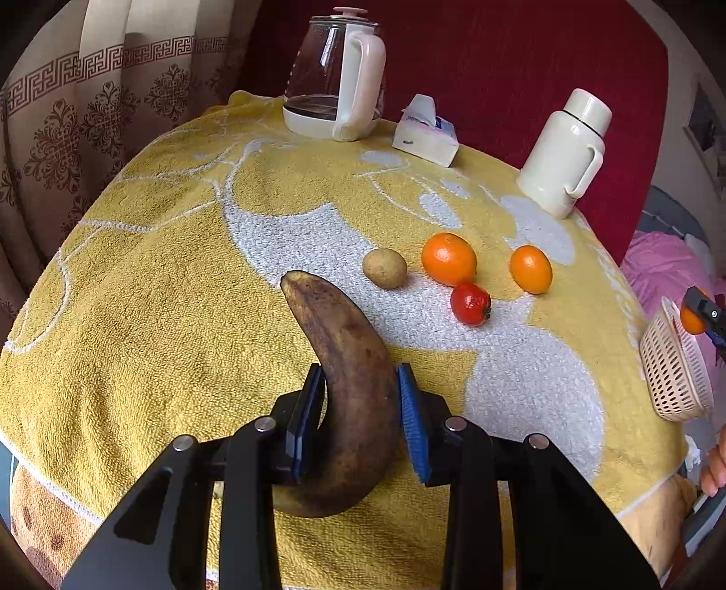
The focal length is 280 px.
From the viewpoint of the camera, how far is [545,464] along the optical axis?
5.5cm

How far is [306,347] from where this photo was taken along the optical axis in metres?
0.145

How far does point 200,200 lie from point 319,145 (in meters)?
0.178

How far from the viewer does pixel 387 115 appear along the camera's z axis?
754 mm

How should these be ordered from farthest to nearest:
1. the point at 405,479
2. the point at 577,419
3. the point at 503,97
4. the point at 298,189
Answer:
1. the point at 503,97
2. the point at 298,189
3. the point at 577,419
4. the point at 405,479

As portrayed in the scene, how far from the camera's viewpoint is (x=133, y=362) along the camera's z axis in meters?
0.106

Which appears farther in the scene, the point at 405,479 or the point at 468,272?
the point at 468,272

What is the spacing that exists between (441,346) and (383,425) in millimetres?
82

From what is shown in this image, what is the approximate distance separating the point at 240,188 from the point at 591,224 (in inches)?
48.38

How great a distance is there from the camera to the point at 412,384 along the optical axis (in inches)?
4.08

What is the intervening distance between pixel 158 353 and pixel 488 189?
0.418 metres

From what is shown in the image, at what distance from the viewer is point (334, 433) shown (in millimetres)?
94

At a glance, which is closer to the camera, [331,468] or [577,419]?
[331,468]

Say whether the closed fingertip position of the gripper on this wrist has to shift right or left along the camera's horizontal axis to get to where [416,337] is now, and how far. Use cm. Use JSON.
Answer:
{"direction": "right", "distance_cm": 3.4}

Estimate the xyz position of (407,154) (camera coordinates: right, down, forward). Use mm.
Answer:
(68, -210, 361)

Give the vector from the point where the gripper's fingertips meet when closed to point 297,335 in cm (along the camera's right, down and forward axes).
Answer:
(-3.4, -1.5, 1.8)

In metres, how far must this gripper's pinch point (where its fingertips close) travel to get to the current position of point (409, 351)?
0.040

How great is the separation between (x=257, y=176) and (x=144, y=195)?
113 millimetres

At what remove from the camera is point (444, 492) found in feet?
0.342

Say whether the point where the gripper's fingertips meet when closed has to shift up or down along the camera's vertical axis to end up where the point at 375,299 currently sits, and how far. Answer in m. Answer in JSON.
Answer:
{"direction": "up", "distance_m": 0.035}

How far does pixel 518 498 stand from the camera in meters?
0.053

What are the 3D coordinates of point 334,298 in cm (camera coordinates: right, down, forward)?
(-1.2, 0.0, 12.8)

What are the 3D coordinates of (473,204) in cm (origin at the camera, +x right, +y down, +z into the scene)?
(13.1, -11.0, 29.1)

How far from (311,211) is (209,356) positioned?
145 mm

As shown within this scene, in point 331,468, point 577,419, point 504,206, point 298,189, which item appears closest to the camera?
point 331,468

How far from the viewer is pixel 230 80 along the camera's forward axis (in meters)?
0.616
